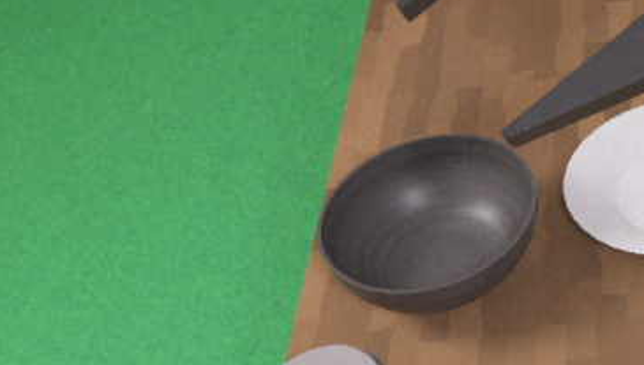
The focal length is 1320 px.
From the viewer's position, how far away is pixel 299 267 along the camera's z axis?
2.234 meters

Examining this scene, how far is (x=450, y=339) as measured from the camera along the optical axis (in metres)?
0.839

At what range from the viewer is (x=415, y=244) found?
908mm

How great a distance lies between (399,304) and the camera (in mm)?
814

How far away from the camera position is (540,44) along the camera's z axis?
1.038 metres

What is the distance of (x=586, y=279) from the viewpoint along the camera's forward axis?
84.0 cm
